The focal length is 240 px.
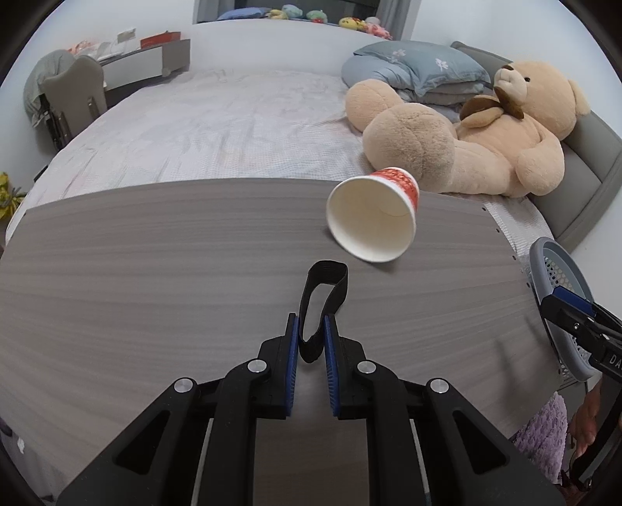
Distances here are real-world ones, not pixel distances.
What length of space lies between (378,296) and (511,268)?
22.2 centimetres

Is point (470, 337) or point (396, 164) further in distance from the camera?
point (396, 164)

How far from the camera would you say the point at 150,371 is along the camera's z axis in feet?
0.385

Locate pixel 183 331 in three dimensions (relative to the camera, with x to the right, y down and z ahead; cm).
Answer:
(-8.6, 4.7, 13.9)

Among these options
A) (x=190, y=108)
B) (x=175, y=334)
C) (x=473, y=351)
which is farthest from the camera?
(x=190, y=108)

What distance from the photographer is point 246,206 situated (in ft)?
0.712

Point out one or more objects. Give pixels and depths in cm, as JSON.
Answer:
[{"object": "desk", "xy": [155, 280], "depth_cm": 15.6}]

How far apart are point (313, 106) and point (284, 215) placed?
714 millimetres

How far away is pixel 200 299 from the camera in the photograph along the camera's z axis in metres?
0.156

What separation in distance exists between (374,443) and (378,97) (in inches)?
27.23

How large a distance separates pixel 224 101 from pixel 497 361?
3.118 feet

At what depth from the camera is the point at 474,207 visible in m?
0.300

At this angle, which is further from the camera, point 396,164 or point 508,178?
point 508,178

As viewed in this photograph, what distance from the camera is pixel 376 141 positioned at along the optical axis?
0.386 metres

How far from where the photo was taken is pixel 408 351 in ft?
0.512

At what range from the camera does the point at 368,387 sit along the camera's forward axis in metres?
0.070

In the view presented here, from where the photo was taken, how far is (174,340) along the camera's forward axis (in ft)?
0.440

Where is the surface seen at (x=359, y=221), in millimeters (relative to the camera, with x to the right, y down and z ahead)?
(40, -33, 194)
